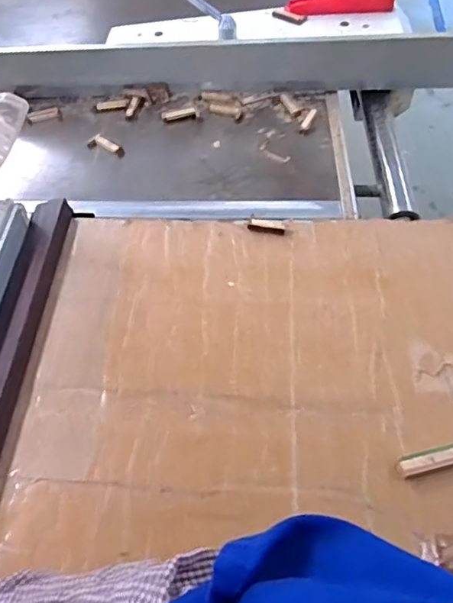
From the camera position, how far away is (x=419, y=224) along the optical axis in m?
0.73

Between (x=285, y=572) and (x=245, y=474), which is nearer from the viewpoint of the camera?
(x=285, y=572)

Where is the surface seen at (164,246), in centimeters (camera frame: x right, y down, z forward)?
(-8.4, -7.6, 71.6)

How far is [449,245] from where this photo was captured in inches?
27.99

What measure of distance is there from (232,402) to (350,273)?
223 mm

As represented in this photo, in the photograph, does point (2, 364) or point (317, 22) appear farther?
point (317, 22)

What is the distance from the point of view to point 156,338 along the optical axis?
636mm

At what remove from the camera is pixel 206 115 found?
2.852 feet

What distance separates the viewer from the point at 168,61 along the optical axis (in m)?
0.90

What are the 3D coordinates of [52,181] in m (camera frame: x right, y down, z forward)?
(-0.276, -0.191, 0.818)

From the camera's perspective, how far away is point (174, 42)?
896 mm

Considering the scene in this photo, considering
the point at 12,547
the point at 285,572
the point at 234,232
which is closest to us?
the point at 285,572

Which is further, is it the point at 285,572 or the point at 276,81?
the point at 276,81

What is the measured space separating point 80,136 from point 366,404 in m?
0.61

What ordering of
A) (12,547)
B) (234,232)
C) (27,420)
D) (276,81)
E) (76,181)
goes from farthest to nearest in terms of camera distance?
(276,81) > (76,181) > (234,232) > (27,420) > (12,547)

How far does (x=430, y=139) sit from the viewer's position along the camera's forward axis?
2199mm

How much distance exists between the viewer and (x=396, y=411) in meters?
0.59

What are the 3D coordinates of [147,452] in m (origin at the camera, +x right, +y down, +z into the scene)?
(-0.081, 0.149, 0.561)

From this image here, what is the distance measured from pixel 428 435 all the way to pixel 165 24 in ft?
2.62

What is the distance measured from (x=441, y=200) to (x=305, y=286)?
1.61 meters

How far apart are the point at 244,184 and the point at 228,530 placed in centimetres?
45.6

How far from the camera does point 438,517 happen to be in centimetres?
53.8

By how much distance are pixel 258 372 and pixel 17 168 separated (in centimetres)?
52.5
